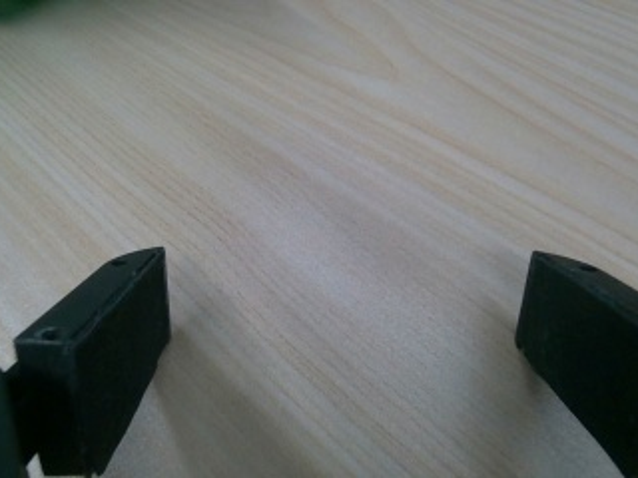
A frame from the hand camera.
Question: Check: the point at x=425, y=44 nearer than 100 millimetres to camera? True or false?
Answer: False.

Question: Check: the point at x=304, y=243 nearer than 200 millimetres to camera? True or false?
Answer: True.

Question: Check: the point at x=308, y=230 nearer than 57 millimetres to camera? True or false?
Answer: False.

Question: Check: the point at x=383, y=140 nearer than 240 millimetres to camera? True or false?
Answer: True.

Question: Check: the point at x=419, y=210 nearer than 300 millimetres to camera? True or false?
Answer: True.

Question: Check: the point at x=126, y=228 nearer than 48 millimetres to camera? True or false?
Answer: False.

